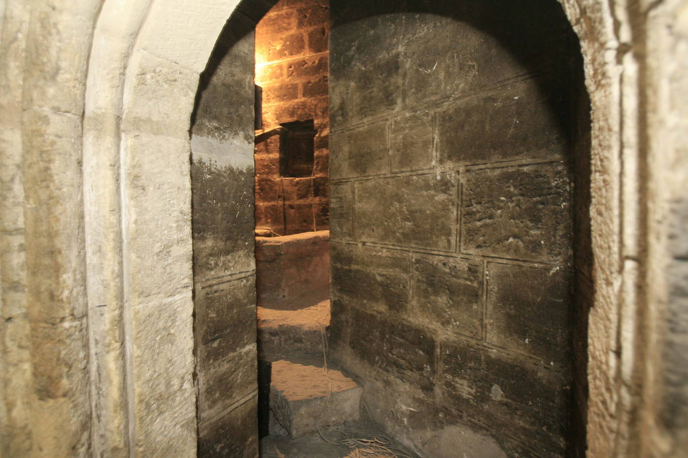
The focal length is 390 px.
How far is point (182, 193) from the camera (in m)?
1.052
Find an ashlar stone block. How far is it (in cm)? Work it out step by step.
Pixel: (500, 127)
Edge pixels: (439, 135), (560, 119)
Span in the image = √((560 - 439)² + (135 - 119)²) = 122 px
True span ≈ 46.3 cm
Distance from the camera = focal length · true span / span in the image = 390 · 46.3 / 122 = 148.0 cm
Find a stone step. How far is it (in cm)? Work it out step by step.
Pixel: (312, 398)
Edge pixels: (270, 389), (360, 408)
Span in the image = √((360 - 270)² + (408 - 389)²) = 92 px
True span ≈ 46.7 cm
Distance from the camera = focal length · true span / span in the image = 390 · 46.7 / 92 = 198.0 cm
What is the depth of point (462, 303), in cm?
163.4
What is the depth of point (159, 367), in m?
1.019
